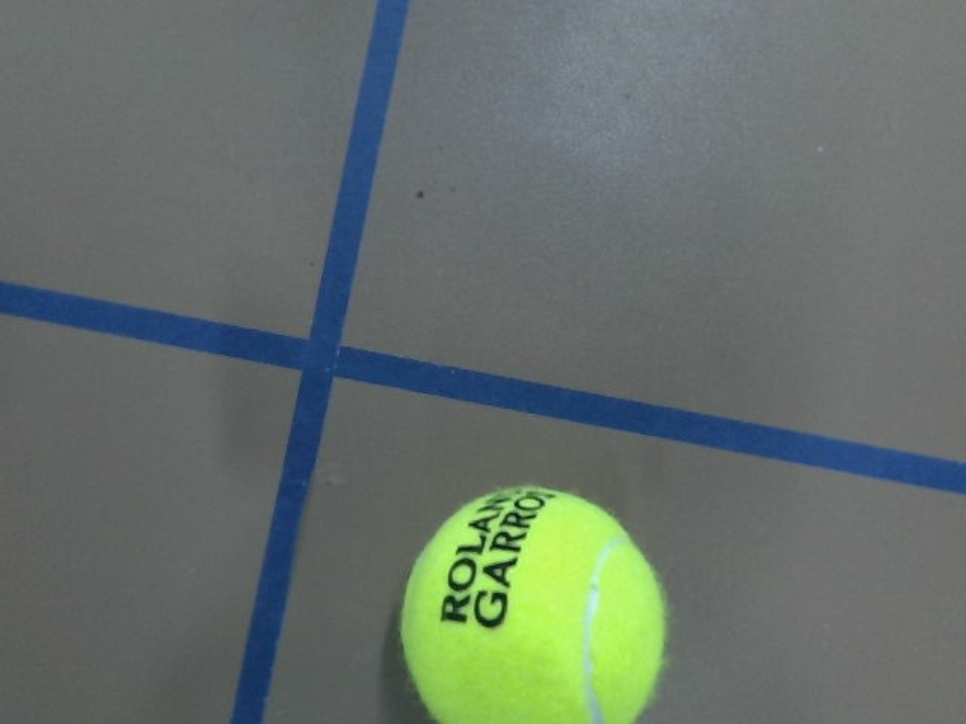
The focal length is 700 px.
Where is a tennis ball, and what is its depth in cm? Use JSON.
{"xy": [532, 617], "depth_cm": 15.9}
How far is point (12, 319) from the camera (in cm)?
22.2
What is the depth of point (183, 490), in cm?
22.2
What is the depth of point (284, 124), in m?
0.225
